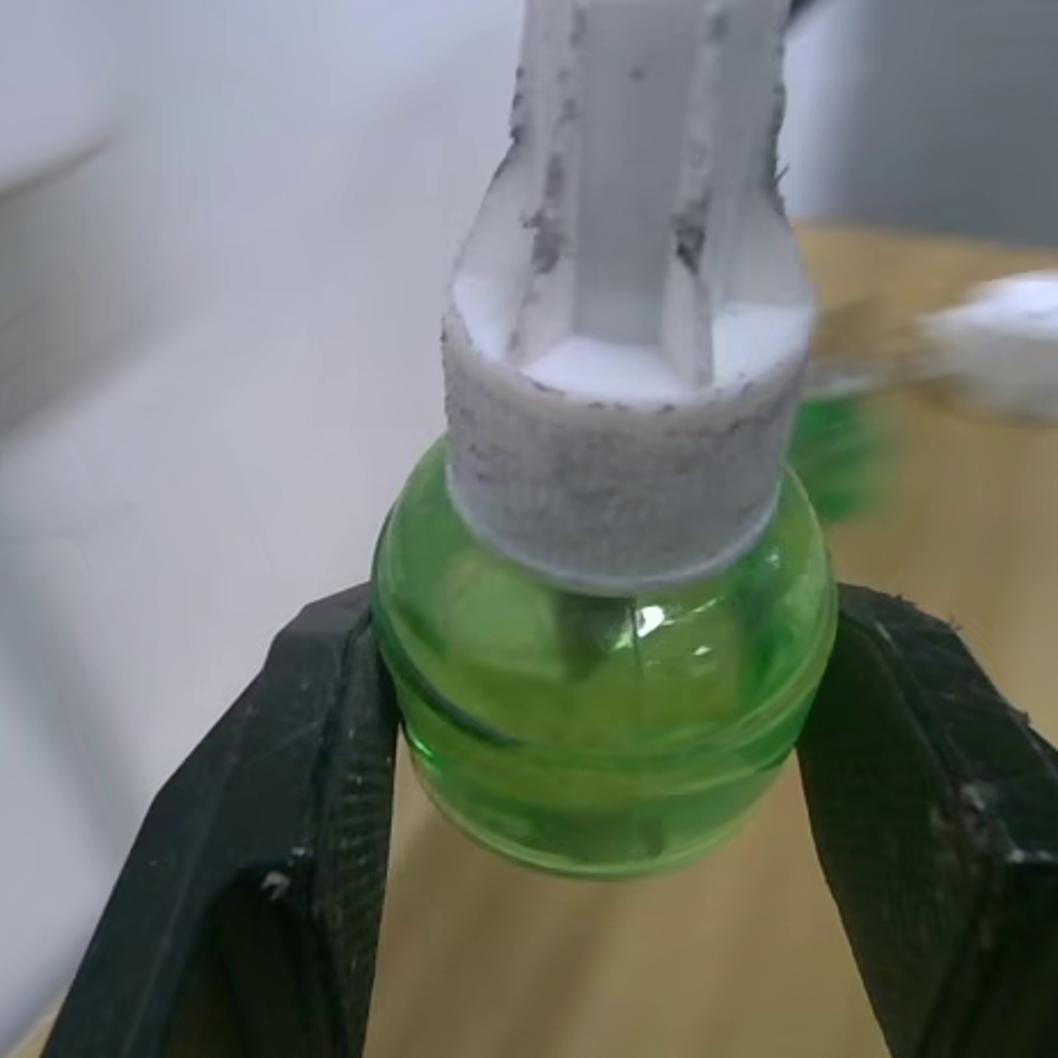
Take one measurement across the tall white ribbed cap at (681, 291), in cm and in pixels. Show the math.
True size ≈ 2.3 cm
Opposite edges: (452, 291), (809, 291)
Apparent size = 809 − 452 = 357 px
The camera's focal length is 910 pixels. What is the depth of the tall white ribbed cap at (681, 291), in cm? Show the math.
Distance from the camera = focal length × true size / apparent size = 910 × 2.3 / 357 = 5.9 cm
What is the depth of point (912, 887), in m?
0.066
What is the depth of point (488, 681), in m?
0.068
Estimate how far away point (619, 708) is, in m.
0.067
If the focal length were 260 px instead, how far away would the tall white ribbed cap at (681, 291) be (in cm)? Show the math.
Distance from the camera = focal length × true size / apparent size = 260 × 2.3 / 357 = 1.7 cm
